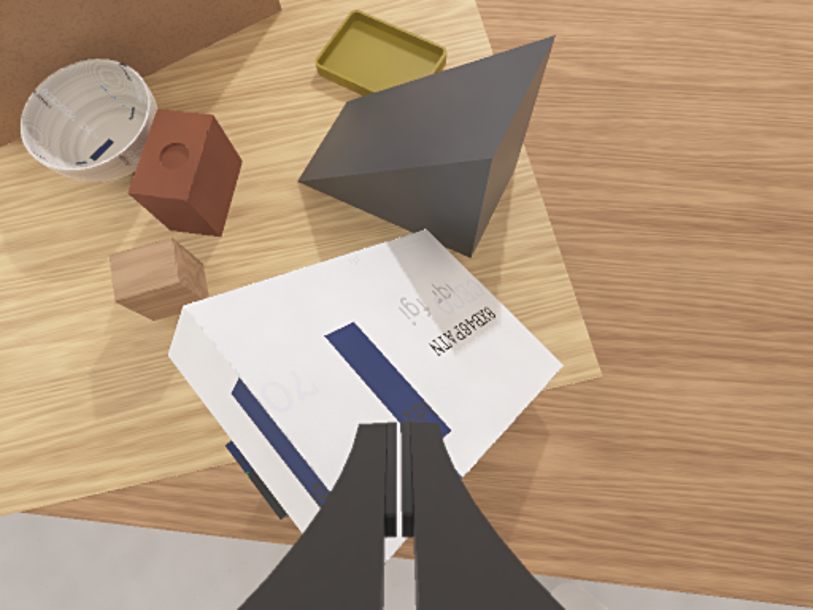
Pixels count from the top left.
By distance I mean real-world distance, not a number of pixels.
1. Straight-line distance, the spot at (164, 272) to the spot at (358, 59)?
220 mm.
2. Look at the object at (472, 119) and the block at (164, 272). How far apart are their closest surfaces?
87 mm.
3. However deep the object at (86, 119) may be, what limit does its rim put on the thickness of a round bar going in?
84 mm.
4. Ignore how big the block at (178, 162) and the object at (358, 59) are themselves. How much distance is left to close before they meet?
91 mm.
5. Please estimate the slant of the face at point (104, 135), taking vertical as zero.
90 degrees.
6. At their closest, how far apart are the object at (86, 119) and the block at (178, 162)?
11 mm.
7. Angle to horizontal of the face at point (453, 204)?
90 degrees.
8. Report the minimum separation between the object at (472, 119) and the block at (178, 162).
43 mm.
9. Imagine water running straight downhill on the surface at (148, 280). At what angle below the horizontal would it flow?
0 degrees.
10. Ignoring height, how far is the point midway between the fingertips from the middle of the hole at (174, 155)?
226 mm.
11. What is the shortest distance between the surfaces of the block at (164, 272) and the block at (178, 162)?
21 mm.
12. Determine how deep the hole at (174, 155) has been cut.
3 mm.
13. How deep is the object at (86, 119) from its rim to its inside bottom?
37 mm.
